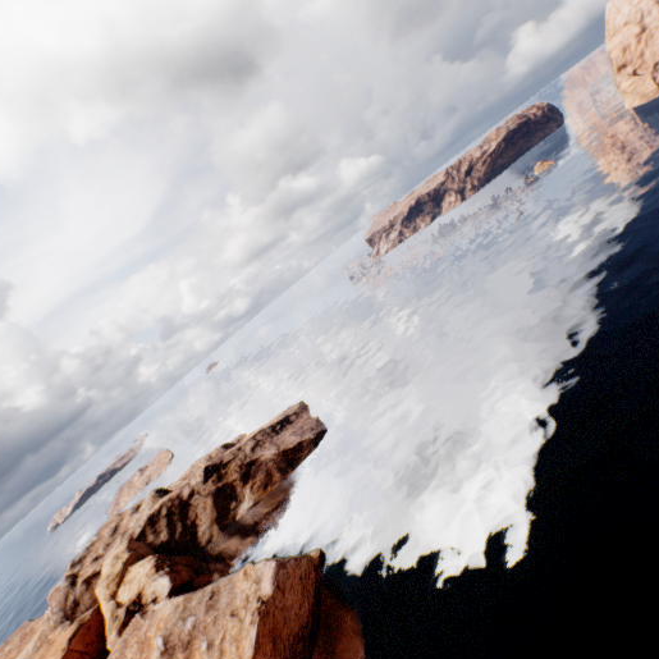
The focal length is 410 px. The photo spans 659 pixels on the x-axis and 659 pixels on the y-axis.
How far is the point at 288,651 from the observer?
1393 inches

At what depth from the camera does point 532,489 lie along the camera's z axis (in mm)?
34979

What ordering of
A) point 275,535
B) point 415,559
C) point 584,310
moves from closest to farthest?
1. point 415,559
2. point 584,310
3. point 275,535

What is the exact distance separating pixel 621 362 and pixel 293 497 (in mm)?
47953

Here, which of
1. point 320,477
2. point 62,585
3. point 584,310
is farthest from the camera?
point 62,585

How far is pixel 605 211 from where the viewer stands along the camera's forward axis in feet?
228

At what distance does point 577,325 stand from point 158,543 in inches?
2893

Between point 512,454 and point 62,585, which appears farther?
point 62,585

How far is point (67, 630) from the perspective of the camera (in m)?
58.0

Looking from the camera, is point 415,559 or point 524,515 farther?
point 415,559

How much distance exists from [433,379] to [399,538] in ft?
89.7

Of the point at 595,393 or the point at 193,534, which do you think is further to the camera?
the point at 193,534

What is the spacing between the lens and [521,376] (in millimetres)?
48705

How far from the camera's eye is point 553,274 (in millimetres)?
64062

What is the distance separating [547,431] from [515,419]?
4.67 metres

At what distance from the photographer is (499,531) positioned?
3401cm

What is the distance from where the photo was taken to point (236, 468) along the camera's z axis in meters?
72.9

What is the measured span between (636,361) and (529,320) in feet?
66.1

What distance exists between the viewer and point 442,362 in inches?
2591

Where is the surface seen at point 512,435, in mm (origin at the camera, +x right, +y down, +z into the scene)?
(19213, 11181, 41908)

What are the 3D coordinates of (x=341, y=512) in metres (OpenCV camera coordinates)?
(1.57, 23.23, 51.88)

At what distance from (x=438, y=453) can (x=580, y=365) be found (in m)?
18.6

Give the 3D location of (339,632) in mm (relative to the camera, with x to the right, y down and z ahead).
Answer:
(1010, 27554, 37210)
